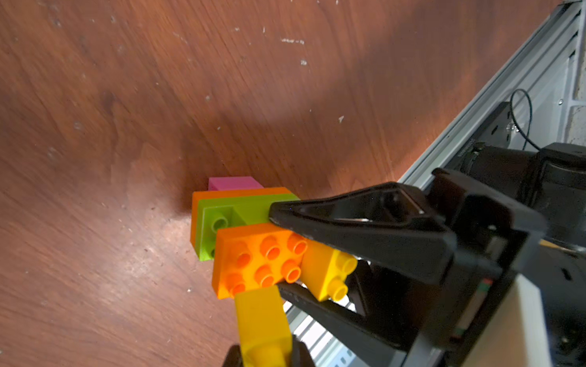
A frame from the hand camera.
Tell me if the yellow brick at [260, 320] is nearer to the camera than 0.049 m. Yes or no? No
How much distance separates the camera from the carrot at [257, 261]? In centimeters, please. 13.7 cm
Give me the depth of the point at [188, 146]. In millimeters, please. 162 mm
